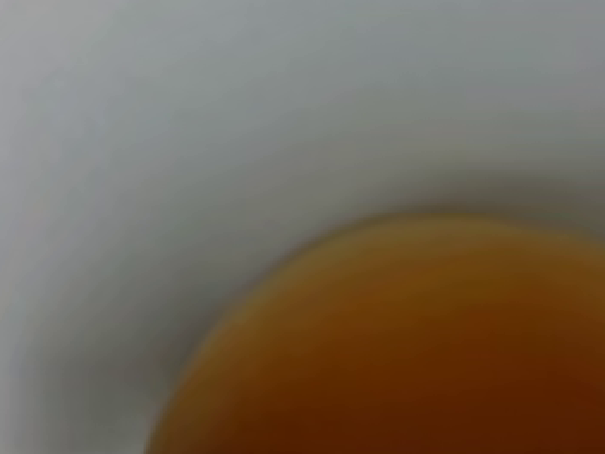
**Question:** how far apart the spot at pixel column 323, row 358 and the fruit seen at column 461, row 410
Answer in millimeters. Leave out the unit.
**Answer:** 16

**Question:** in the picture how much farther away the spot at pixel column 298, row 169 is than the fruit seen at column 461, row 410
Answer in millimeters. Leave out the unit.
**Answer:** 26

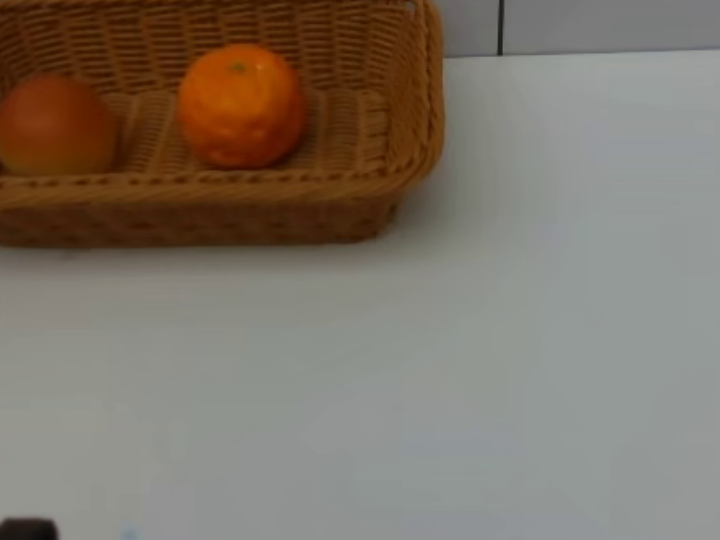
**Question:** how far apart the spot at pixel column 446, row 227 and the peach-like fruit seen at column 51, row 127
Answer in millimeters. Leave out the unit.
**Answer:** 222

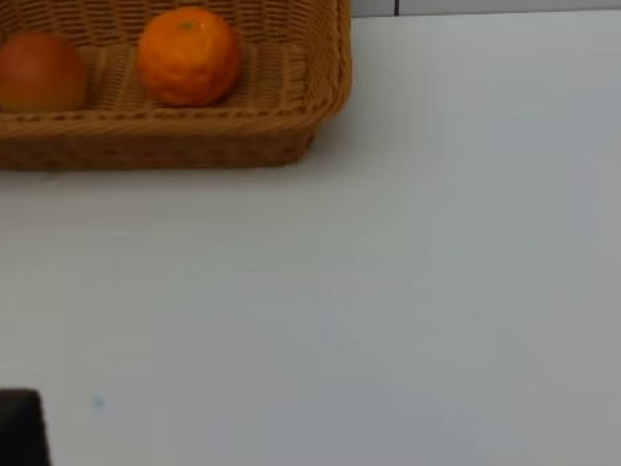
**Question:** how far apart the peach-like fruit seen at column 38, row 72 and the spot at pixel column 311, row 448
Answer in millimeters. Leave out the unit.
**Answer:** 314

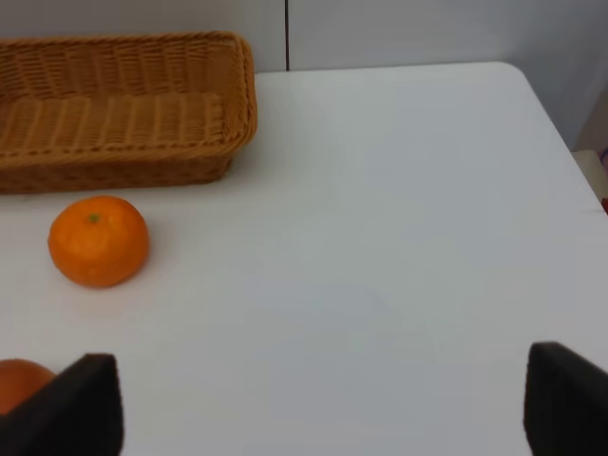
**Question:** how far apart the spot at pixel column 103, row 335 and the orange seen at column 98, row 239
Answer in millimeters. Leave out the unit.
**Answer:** 71

